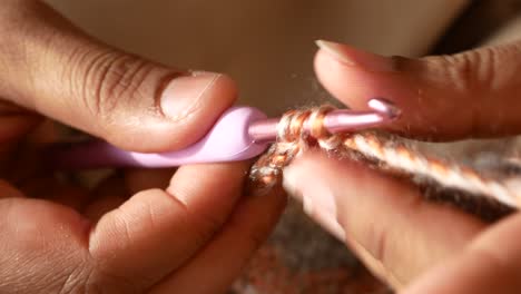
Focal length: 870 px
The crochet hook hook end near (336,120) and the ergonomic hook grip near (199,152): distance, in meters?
0.051 meters
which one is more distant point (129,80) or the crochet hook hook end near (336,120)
point (129,80)
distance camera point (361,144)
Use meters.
0.228 meters
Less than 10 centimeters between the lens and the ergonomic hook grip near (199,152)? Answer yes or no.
no
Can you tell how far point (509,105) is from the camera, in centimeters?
24.4 centimeters
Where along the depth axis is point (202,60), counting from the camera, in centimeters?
33.8 centimeters
